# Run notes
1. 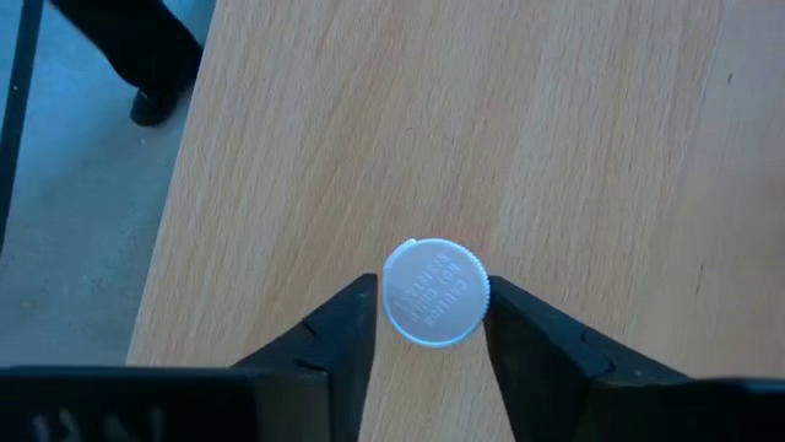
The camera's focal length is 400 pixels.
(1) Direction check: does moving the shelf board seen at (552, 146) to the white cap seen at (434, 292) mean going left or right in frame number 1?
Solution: left
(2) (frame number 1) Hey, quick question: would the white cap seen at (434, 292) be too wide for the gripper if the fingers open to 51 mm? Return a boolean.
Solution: false
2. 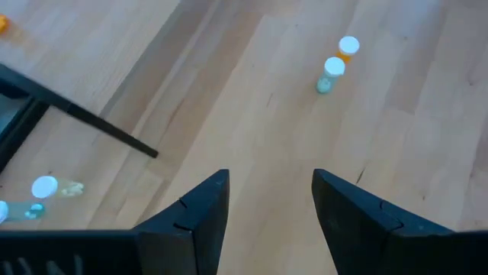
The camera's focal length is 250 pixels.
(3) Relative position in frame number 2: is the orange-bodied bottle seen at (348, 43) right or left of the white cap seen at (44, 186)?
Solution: right
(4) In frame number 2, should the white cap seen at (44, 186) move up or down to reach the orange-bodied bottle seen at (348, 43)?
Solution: up
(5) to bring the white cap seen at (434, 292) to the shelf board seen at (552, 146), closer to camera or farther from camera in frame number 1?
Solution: farther
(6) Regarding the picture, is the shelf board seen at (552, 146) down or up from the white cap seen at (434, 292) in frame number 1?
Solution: up
